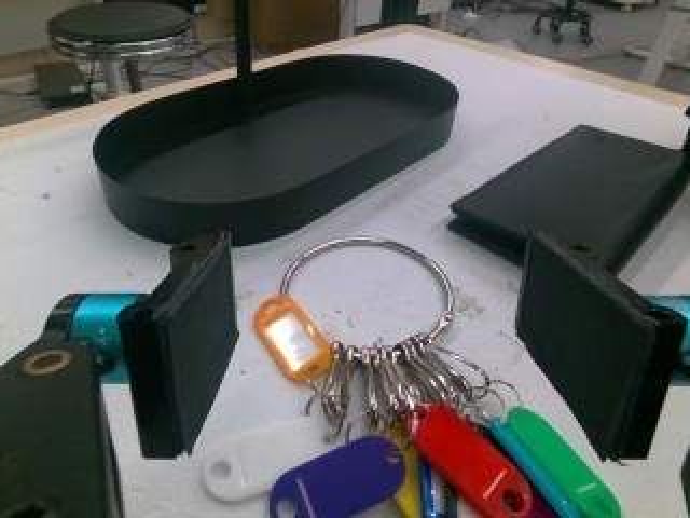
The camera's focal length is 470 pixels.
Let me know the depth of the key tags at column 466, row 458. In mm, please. around 158 mm
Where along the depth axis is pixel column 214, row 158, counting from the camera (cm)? around 34.0 cm
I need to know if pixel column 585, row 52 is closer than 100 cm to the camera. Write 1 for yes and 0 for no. 0
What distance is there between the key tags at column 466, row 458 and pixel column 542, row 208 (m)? around 0.184 m
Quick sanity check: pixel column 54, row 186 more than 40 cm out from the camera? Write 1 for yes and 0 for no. 0
